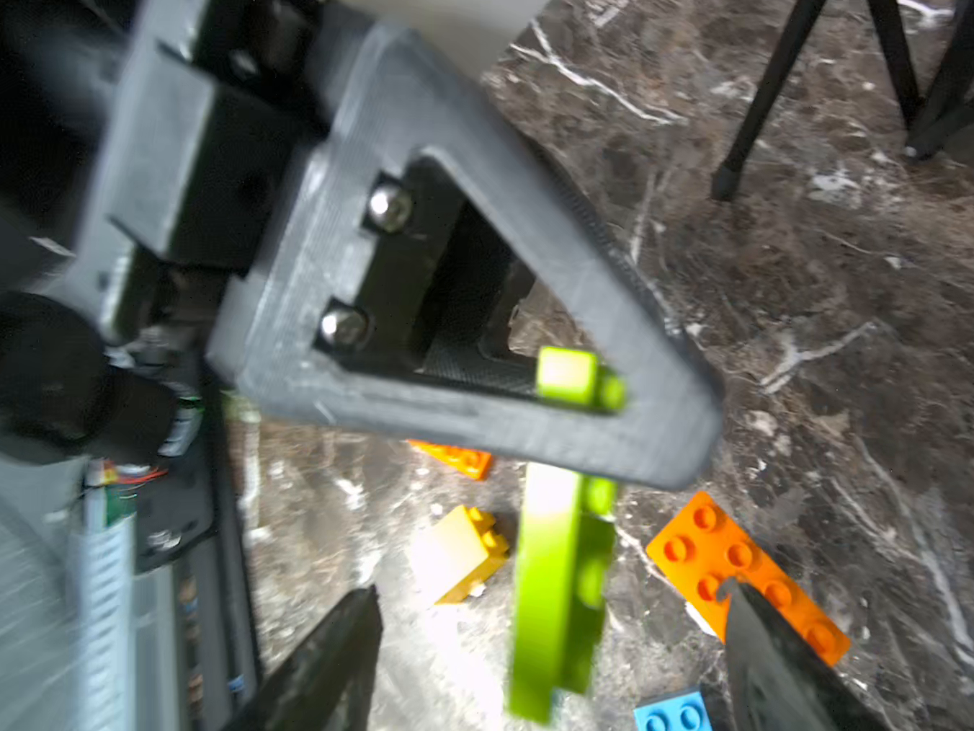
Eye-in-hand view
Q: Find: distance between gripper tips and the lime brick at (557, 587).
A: I'd put it at 0.013 m.
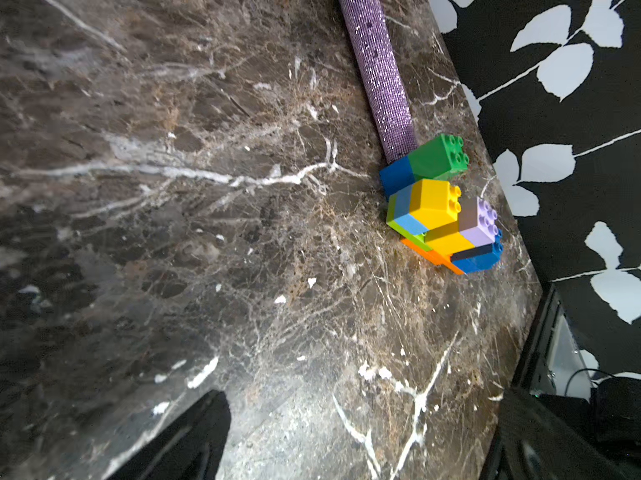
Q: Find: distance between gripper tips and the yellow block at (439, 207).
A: I'd put it at 0.180 m.
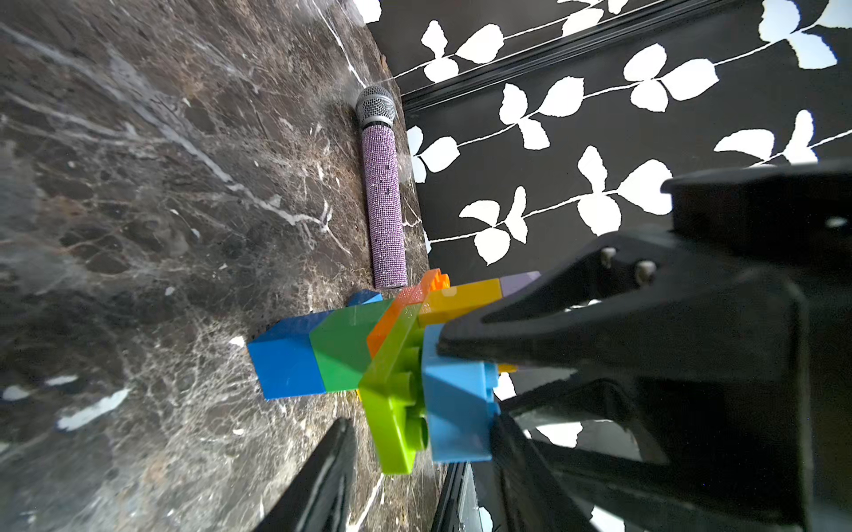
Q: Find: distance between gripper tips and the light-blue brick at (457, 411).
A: I'd put it at 0.014 m.
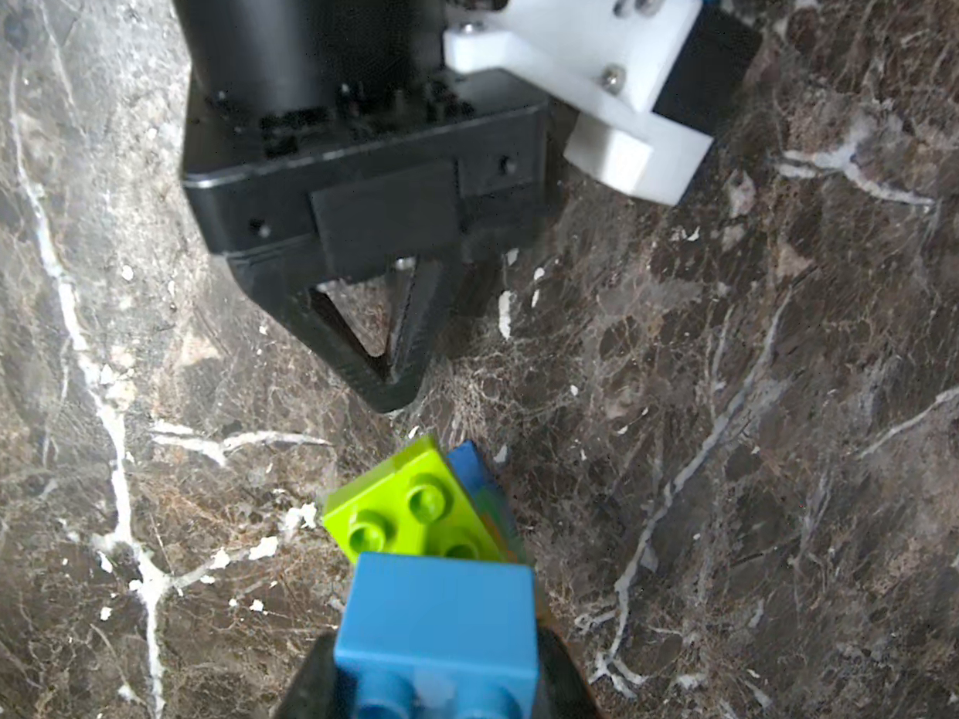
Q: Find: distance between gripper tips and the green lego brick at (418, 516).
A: I'd put it at 0.027 m.
